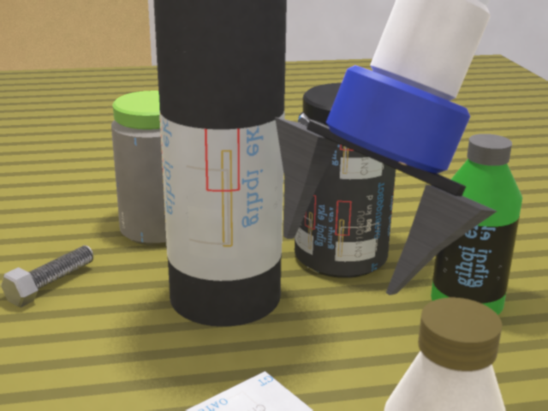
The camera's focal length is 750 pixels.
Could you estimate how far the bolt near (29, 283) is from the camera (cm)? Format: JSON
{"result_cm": 57.2}
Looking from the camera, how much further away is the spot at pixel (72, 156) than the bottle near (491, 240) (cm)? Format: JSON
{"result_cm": 31.7}
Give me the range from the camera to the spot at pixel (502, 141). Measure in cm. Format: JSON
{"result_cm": 53.6}
